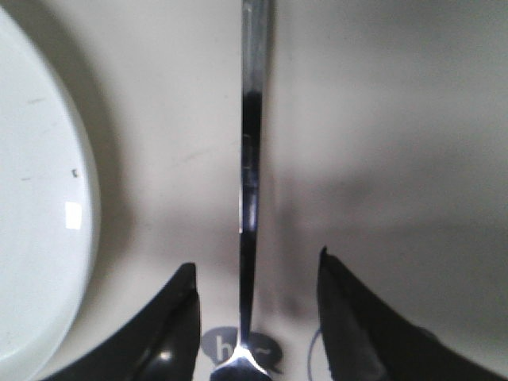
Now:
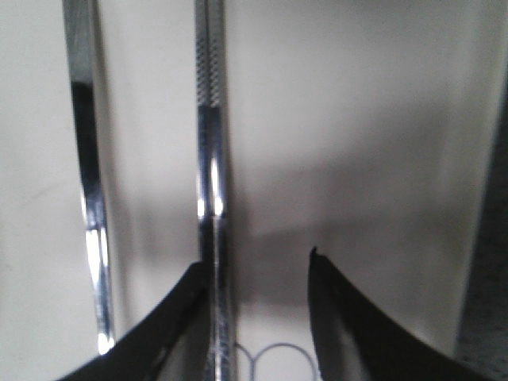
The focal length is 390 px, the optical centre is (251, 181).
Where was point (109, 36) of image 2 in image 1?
[281, 13]
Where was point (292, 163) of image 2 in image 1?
[446, 143]
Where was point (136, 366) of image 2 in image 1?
on the gripper
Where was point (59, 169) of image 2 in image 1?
[212, 135]
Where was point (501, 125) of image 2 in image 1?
out of view
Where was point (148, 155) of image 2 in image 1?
[300, 127]
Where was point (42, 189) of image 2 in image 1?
[193, 153]
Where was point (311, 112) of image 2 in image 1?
[472, 94]
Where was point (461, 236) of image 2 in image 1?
out of view
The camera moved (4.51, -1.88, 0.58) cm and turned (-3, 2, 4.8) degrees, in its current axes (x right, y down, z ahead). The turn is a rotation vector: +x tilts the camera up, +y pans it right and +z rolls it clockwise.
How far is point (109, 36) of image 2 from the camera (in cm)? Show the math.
Same point in image 1: (281, 13)
Lens distortion: small
Corrected for the turn = (281, 13) rotated by (3, -2, -4.8) degrees = (253, -13)
Parallax in x = 253 - 109 = 144 px
Pixels from centre = 253 - 251 = 2 px
Depth = (focal length * move right - pixels from centre * move ahead) / parallax = (390 * 4.51 - 2 * 0.58) / 144 = (1758.9 - 1.16) / 144 = 1757.74 / 144 = 12.2 cm
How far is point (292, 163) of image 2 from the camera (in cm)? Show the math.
Same point in image 1: (446, 143)
Lens distortion: small
Corrected for the turn = (446, 143) rotated by (3, -2, -4.8) degrees = (426, 108)
Parallax in x = 426 - 292 = 134 px
Pixels from centre = 426 - 251 = 175 px
Depth = (focal length * move right - pixels from centre * move ahead) / parallax = (390 * 4.51 - 175 * 0.58) / 134 = (1758.9 - 101.5) / 134 = 1657.4 / 134 = 12.4 cm
